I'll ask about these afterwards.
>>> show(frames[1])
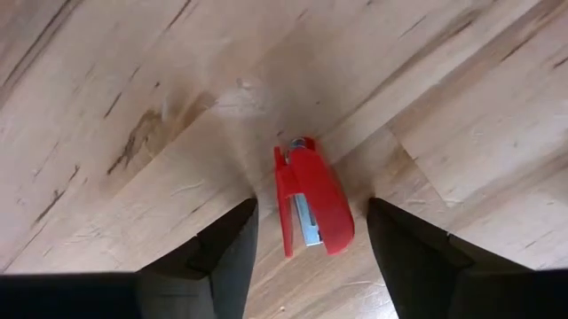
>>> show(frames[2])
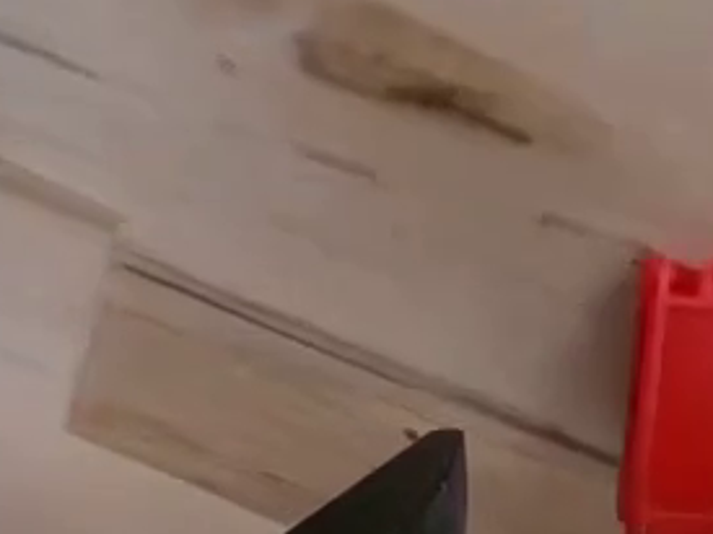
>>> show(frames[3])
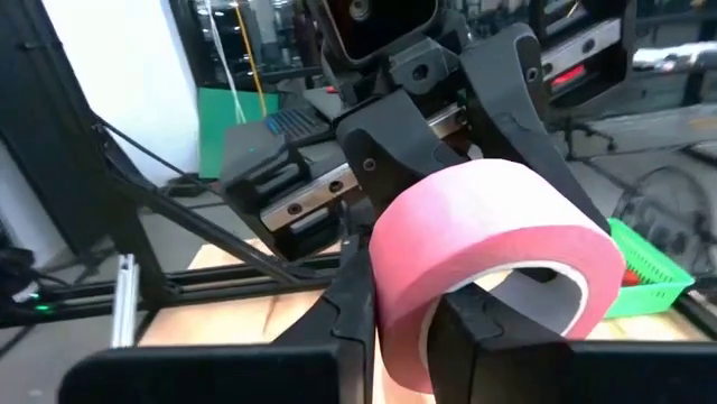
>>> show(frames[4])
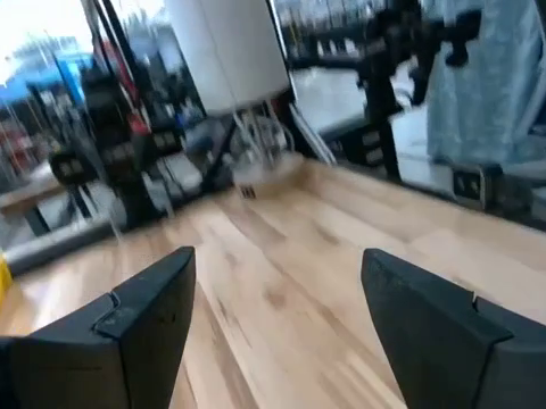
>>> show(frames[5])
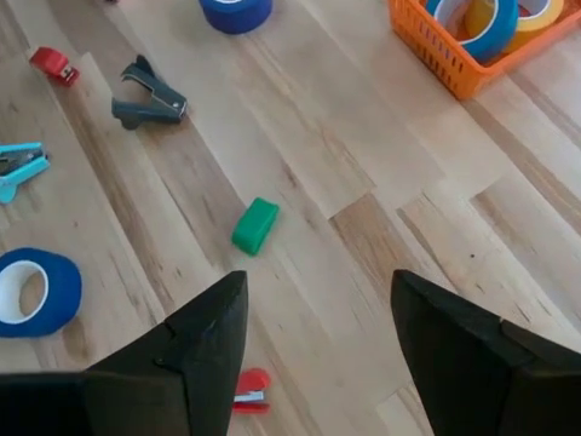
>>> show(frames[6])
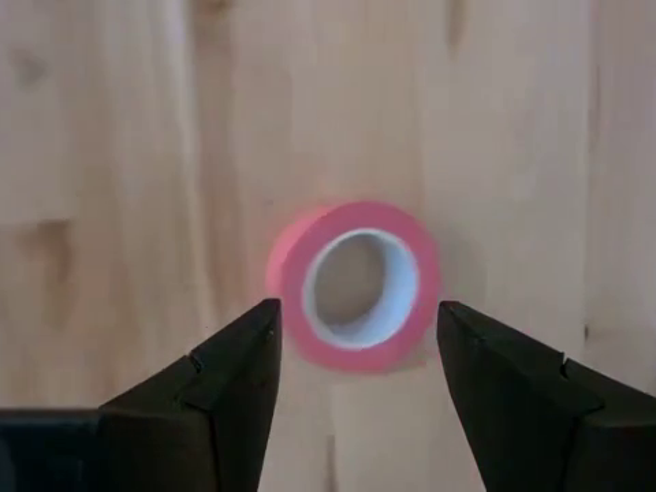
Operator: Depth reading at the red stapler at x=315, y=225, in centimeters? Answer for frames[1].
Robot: 10.2
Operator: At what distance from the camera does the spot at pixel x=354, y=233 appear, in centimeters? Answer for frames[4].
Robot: 47.2
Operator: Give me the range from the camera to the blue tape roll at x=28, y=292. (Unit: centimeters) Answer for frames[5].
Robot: 29.2
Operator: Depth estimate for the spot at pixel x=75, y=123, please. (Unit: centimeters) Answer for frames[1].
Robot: 10.0
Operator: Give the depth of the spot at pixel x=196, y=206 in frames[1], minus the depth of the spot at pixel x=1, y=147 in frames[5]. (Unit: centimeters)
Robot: -20.0
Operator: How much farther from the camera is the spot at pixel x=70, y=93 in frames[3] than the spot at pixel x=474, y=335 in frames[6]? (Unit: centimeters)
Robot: 34.9
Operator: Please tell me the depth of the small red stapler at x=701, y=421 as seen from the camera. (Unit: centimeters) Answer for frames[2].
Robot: 10.3
